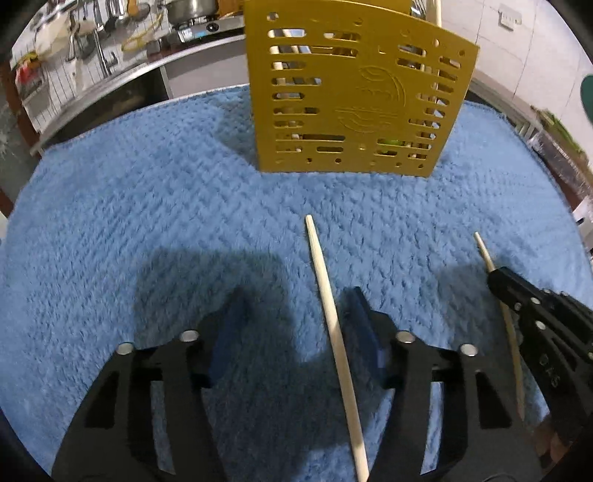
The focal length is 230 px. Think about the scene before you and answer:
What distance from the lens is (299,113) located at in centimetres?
13.3

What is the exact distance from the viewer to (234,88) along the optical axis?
0.270m

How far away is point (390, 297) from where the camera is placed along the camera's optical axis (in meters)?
0.122

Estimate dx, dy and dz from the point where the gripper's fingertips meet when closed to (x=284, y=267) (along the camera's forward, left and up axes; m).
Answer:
(0.002, 0.007, 0.017)

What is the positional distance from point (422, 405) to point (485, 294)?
0.419 ft

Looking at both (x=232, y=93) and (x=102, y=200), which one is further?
(x=232, y=93)

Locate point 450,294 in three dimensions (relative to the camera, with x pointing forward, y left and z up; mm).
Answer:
(121, -101, -38)

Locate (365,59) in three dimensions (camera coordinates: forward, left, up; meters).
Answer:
(0.098, -0.040, 0.102)

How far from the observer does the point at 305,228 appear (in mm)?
147

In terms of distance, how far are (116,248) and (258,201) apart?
11.7 cm

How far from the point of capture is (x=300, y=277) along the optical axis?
0.423 ft

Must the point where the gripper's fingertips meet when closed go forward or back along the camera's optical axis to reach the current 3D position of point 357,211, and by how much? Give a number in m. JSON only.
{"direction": "forward", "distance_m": 0.024}

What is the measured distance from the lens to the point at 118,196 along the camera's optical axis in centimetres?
16.4

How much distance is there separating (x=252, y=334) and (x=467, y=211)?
0.638 ft

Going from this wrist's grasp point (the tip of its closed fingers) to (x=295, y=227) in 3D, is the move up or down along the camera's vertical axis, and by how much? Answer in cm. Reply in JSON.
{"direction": "up", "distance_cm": 4.0}

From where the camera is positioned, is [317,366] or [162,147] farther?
[162,147]

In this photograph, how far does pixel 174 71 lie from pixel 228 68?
0.261 meters

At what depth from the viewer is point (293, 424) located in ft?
0.281

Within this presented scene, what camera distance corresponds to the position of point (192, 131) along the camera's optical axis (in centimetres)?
21.2

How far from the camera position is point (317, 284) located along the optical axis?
12.7 centimetres

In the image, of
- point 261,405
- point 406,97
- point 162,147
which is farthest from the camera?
point 162,147

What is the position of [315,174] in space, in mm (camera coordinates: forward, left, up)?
(174, -15, 48)

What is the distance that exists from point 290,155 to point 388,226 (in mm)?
87

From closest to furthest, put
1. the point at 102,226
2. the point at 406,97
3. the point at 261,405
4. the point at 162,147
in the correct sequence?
the point at 261,405 → the point at 406,97 → the point at 102,226 → the point at 162,147

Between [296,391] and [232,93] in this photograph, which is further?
[232,93]

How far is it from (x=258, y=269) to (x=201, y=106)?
9.61 inches

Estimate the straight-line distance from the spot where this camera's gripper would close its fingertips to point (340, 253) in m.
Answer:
0.037
